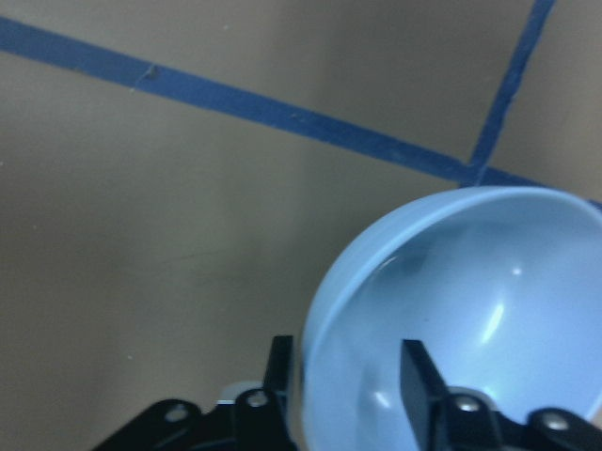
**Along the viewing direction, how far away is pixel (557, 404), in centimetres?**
Estimated at 19.3 cm.

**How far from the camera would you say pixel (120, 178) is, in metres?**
Close to 0.182 m.

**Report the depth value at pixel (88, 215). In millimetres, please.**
Roughly 183 mm.

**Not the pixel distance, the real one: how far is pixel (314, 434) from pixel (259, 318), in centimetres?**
About 6.4 cm, straight-line.

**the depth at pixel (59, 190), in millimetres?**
Looks like 178 mm.

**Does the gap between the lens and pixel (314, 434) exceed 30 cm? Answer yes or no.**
no

